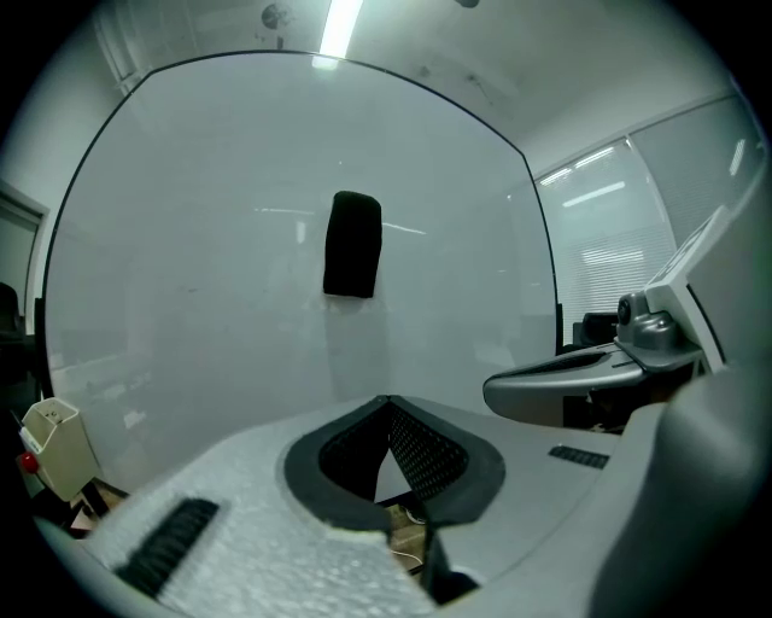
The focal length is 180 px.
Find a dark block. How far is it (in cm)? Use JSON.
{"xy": [354, 244], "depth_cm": 19.1}
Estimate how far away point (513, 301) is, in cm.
32.9
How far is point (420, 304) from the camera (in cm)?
23.3
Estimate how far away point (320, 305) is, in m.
0.182
